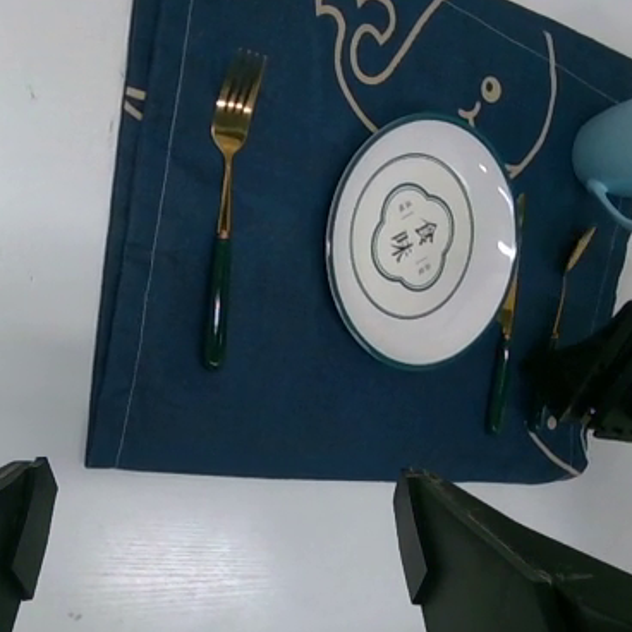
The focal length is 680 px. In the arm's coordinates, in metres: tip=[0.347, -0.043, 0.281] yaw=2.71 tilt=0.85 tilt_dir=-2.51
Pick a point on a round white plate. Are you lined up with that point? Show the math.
Round white plate: at (421, 227)
Going straight down, the gripper lands at: (11, 365)
Offset right in the picture ~ 0.290 m
Offset up in the picture ~ 0.088 m
Picture right, in the arm's axes = (cos(yaw), sin(yaw)) = (cos(2.71), sin(2.71)) = (-0.908, 0.418)
Picture up, in the arm's axes = (-sin(yaw), cos(yaw)) = (-0.418, -0.908)
Move = offset right * picture right + offset up * picture up = 0.290 * (-0.908, 0.418) + 0.088 * (-0.418, -0.908) = (-0.300, 0.041) m
Goal = tip + move = (0.347, -0.043) + (-0.300, 0.041) = (0.047, -0.002) m
Distance to move = sqrt((-0.300)**2 + 0.041**2) = 0.303 m
Lined up (within 0.02 m)? 0.303 >= 0.02, so no
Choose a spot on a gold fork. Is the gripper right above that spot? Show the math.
Gold fork: at (241, 86)
Going straight down, the gripper lands at: (11, 365)
Offset right in the picture ~ 0.139 m
Offset up in the picture ~ 0.164 m
Picture right, in the arm's axes = (cos(yaw), sin(yaw)) = (cos(2.71), sin(2.71)) = (-0.908, 0.418)
Picture up, in the arm's axes = (-sin(yaw), cos(yaw)) = (-0.418, -0.908)
Move = offset right * picture right + offset up * picture up = 0.139 * (-0.908, 0.418) + 0.164 * (-0.418, -0.908) = (-0.195, -0.091) m
Goal = tip + move = (0.347, -0.043) + (-0.195, -0.091) = (0.152, -0.134) m
Distance to move = sqrt((-0.195)**2 + (-0.091)**2) = 0.215 m
Lined up (within 0.02 m)? 0.215 >= 0.02, so no
